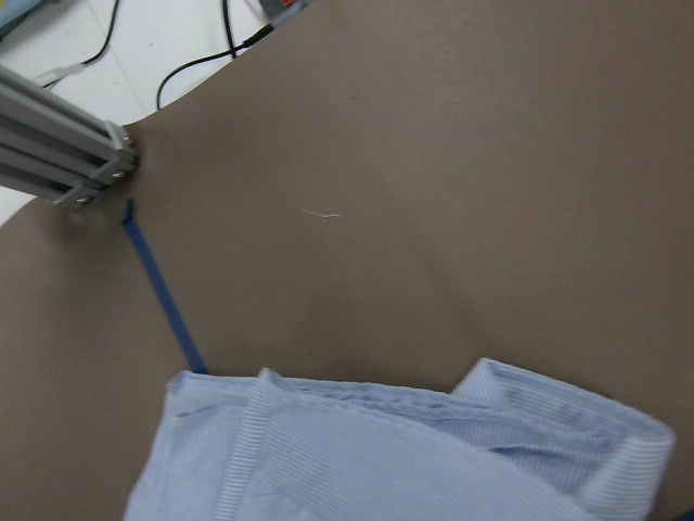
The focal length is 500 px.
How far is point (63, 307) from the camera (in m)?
0.377
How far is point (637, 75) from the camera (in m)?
0.307
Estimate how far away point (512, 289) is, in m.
0.308
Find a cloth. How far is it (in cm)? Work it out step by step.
Position in the image: (518, 444)
Edge pixels: (155, 439), (673, 439)
Apparent size = 673 - 155 = 518 px
True size ~ 31.6 cm
Distance from the camera = focal length * true size / apparent size = 500 * 31.6 / 518 = 30.5 cm
